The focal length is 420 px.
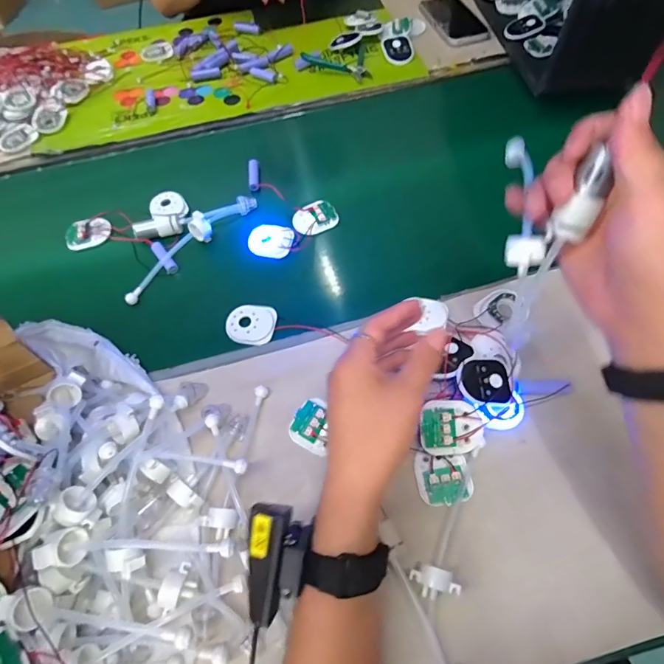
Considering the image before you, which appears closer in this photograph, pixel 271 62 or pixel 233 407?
pixel 233 407

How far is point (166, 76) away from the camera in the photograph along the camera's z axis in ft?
2.462

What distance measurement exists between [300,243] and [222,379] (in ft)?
0.655

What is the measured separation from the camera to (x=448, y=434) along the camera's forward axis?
387mm

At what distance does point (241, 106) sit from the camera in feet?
2.288

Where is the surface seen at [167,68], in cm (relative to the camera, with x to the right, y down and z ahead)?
(-29.7, -47.3, 76.4)

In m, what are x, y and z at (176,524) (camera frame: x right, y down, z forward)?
(-0.144, 0.179, 0.393)

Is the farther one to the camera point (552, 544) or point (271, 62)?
point (271, 62)

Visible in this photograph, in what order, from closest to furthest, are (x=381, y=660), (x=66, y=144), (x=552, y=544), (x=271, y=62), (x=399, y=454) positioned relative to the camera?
(x=399, y=454) < (x=381, y=660) < (x=552, y=544) < (x=66, y=144) < (x=271, y=62)

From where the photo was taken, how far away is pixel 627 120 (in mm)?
241

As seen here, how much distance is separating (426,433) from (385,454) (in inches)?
4.80

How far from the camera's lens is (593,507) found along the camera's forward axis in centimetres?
37.5

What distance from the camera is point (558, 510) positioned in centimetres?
38.3

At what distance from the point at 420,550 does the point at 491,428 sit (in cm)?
13.1

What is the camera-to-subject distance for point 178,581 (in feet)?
1.124

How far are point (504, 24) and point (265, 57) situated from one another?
0.419 metres

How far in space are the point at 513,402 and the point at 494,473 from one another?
2.76 inches

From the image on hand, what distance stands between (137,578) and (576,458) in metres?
0.397

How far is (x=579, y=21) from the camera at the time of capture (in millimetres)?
562

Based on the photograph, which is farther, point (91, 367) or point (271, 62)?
point (271, 62)

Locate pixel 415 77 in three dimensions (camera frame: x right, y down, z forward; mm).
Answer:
(140, -425, 708)

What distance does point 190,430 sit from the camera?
432mm

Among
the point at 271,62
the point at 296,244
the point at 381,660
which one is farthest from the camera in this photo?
the point at 271,62
